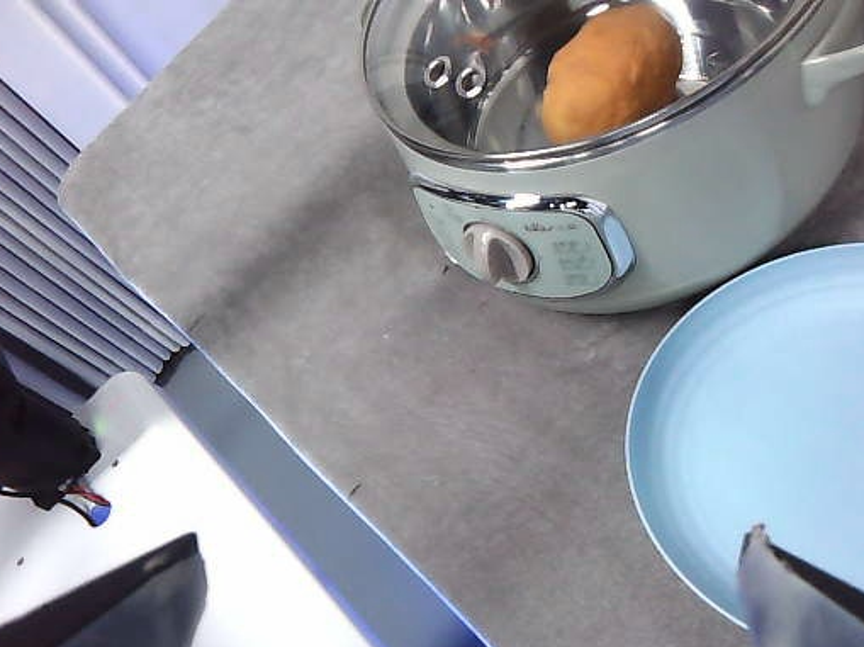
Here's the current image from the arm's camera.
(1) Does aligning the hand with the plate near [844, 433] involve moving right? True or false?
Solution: true
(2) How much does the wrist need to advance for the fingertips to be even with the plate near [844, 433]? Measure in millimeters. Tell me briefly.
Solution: Roughly 212 millimetres ahead of the tips.
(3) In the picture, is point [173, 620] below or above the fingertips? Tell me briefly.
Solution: In the picture, point [173, 620] is below the fingertips.
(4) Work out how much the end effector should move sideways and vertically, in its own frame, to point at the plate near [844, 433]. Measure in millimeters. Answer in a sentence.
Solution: Go 172 millimetres to the right and 69 millimetres down.
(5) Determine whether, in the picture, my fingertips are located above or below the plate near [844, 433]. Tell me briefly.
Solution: The fingertips appear below the plate near [844, 433] in the picture.
